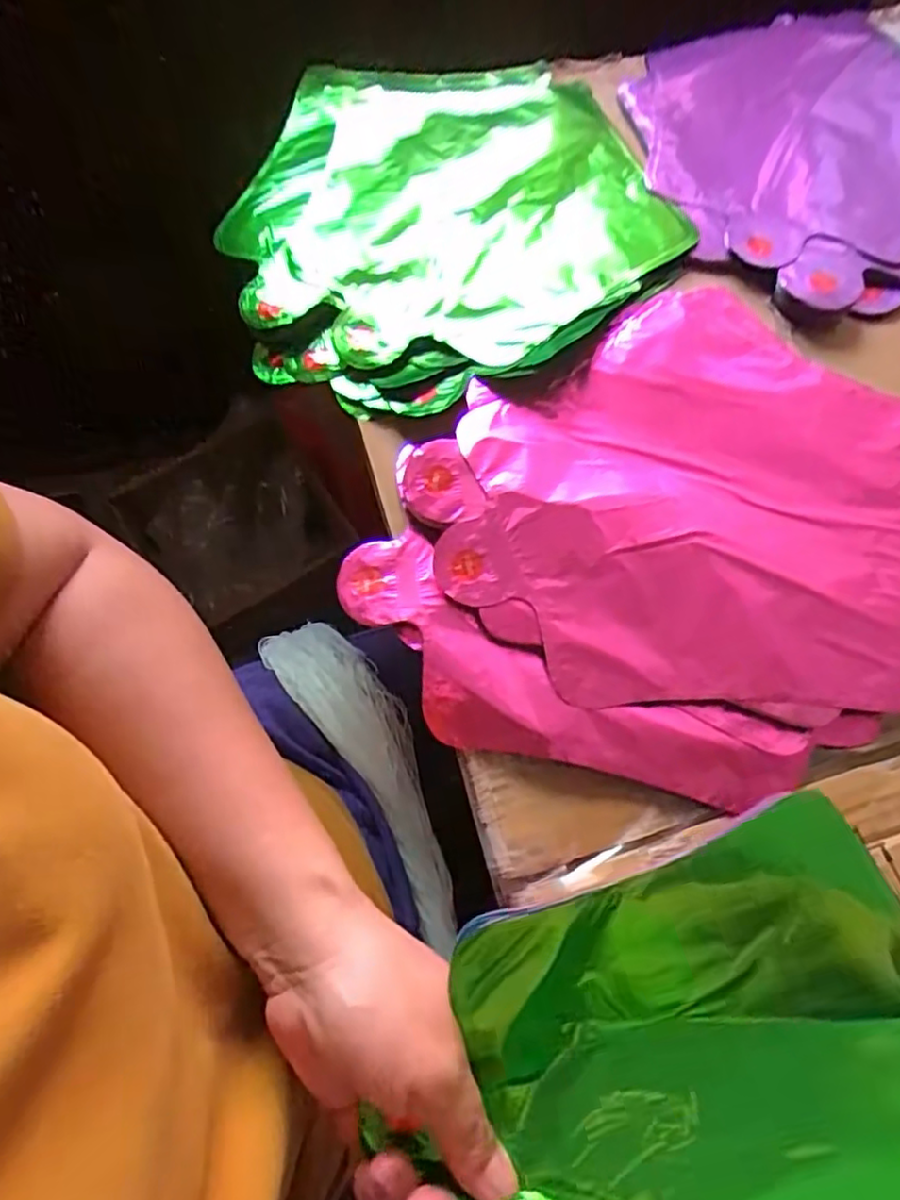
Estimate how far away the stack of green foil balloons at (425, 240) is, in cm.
40.8
